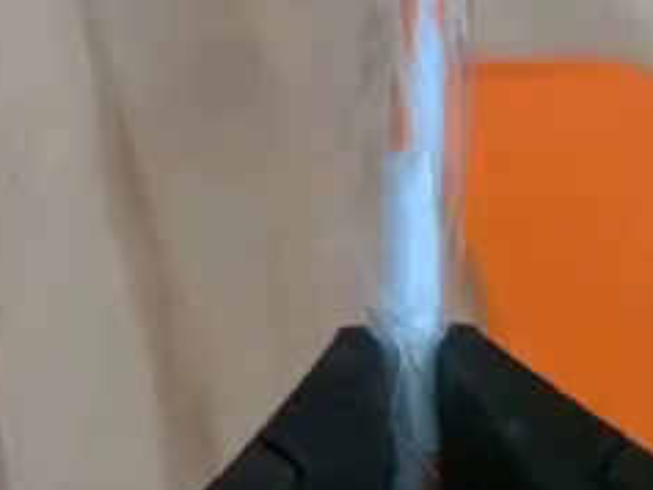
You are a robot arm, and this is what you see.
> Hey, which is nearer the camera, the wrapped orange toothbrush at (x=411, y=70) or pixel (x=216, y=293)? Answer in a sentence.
The wrapped orange toothbrush at (x=411, y=70) and pixel (x=216, y=293) differ in depth, and the closer of them is the wrapped orange toothbrush at (x=411, y=70).
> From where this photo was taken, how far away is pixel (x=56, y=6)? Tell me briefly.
Pixel (x=56, y=6) is at a depth of 279 millimetres.
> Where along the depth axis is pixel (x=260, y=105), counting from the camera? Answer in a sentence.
Seen from the camera, pixel (x=260, y=105) lies at a depth of 271 millimetres.
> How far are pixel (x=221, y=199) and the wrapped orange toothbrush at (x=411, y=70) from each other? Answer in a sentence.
The distance from pixel (x=221, y=199) to the wrapped orange toothbrush at (x=411, y=70) is 147 millimetres.
